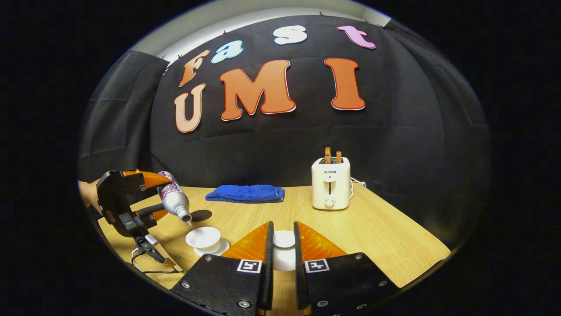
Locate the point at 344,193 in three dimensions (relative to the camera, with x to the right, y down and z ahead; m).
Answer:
(0.179, 0.103, 0.361)

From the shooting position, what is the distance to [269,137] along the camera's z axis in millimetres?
606

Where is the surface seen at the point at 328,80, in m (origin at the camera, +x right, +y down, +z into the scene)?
(0.193, -0.381, 0.469)

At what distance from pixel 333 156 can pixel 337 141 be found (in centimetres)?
7.8

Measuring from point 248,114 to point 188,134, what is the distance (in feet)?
1.343

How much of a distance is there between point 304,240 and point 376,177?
1.926 ft

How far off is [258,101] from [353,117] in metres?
0.414

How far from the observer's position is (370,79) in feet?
1.329

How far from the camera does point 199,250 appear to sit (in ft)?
0.579

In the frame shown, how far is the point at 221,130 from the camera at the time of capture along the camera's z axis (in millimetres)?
639

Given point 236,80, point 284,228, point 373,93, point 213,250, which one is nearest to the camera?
point 213,250

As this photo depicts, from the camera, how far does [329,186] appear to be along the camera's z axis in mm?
372

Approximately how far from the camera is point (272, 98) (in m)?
0.551

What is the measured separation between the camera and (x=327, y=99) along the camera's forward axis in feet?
1.627

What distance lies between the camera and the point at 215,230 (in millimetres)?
233

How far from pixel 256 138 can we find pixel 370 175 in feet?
1.813

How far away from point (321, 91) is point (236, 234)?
0.644 meters

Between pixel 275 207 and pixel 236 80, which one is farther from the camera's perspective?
pixel 236 80

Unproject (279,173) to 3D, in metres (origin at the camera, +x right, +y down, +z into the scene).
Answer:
(-0.010, 0.062, 0.647)

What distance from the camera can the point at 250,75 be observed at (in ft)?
1.794

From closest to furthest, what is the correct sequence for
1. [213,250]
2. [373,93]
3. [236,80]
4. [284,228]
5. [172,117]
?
1. [213,250]
2. [284,228]
3. [373,93]
4. [236,80]
5. [172,117]

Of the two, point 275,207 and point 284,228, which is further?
point 275,207
